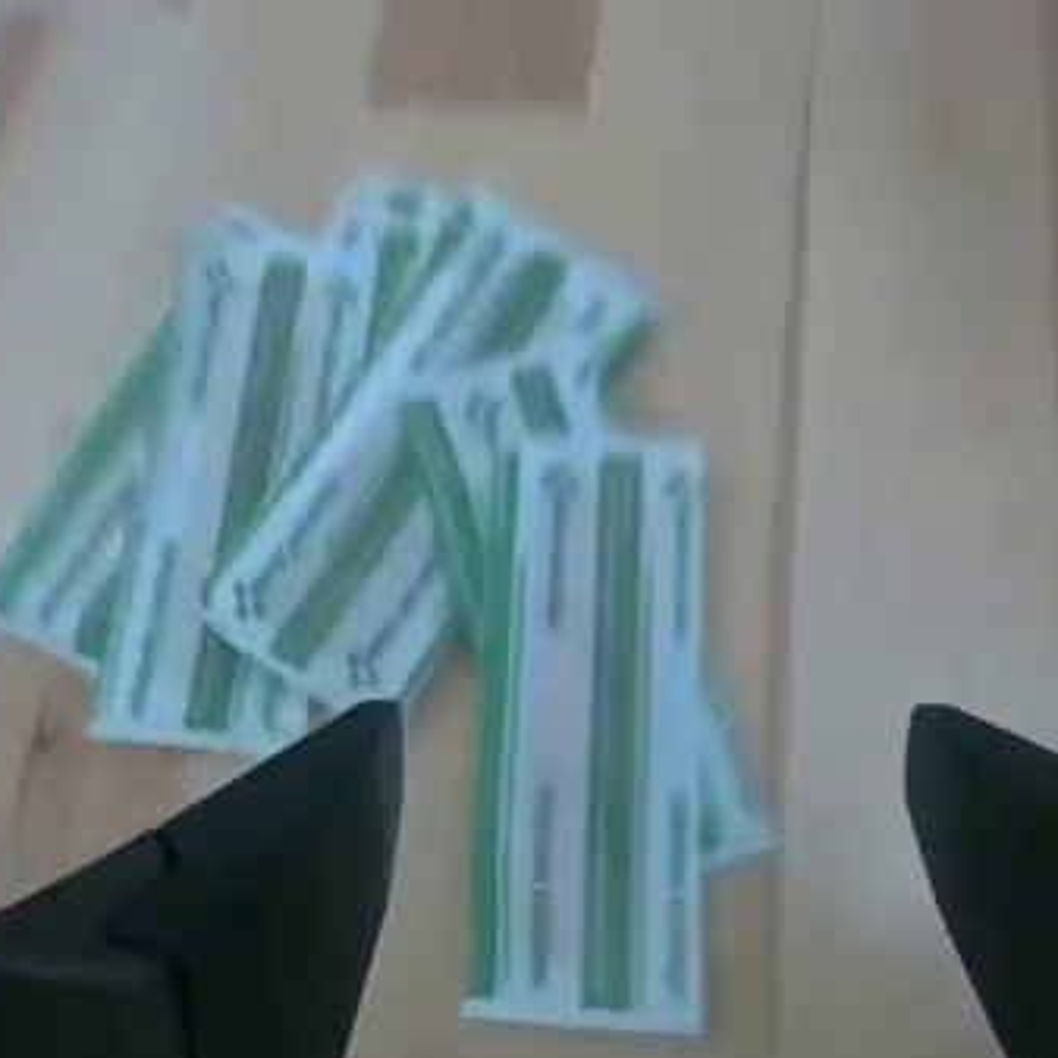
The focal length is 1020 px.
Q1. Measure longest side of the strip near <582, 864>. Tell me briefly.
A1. 0.094 m or so.

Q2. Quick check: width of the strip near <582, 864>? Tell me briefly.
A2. Maybe 0.034 m.

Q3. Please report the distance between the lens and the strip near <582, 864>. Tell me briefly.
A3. Depth: 0.154 m.

